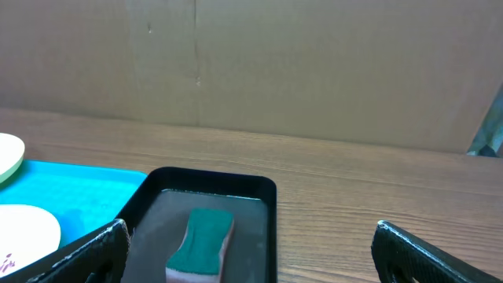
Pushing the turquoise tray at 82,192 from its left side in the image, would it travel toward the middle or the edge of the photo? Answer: the middle
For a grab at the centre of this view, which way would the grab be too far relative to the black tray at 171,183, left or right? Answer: right
